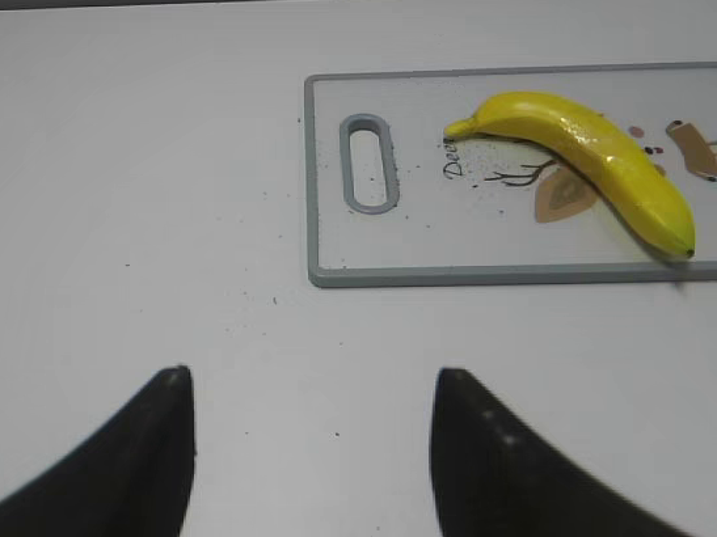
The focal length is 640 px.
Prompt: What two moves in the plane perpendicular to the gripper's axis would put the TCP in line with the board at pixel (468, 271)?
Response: Move 10.5 cm to the right and 9.1 cm down.

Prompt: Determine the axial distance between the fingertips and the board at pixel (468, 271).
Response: About 28.7 cm, forward only.

